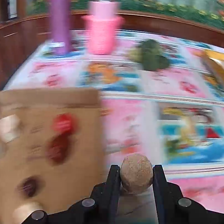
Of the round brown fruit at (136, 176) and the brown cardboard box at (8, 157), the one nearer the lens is the round brown fruit.
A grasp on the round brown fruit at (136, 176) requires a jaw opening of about 2.2 cm.
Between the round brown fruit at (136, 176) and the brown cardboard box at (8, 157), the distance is 19.2 cm.
